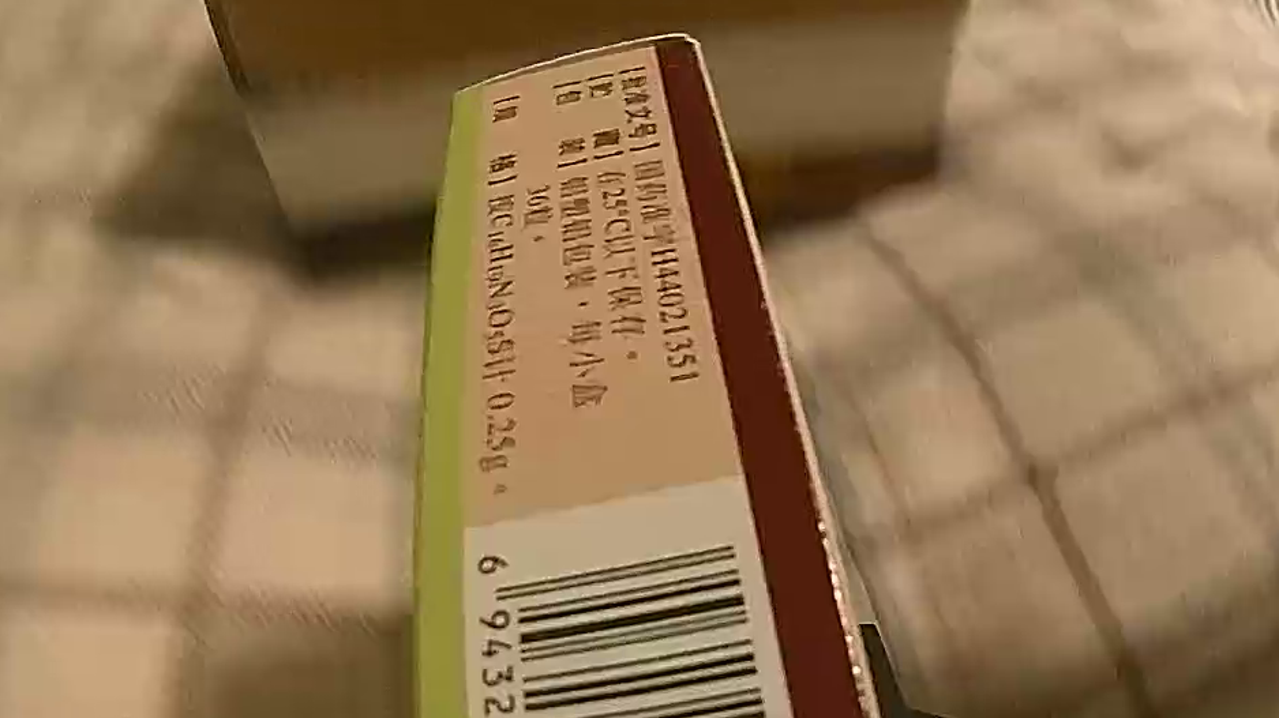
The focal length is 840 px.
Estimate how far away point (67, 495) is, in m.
0.141
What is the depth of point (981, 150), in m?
0.270
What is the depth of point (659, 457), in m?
0.075
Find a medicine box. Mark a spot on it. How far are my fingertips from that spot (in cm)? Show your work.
Where the fingertips would meet: pixel (715, 652), depth ≈ 13.1 cm
Medicine box: pixel (642, 567), depth ≈ 7.0 cm
Forward = object depth - fingertip depth = 7.0 - 13.1 = -6.1 cm
Right of the fingertips ≈ -0.6 cm
Down from the fingertips ≈ -2.4 cm
Distance = √(forward² + right² + down²) = √((-6.1)² + (-0.6)² + (-2.4)²) = 6.6 cm
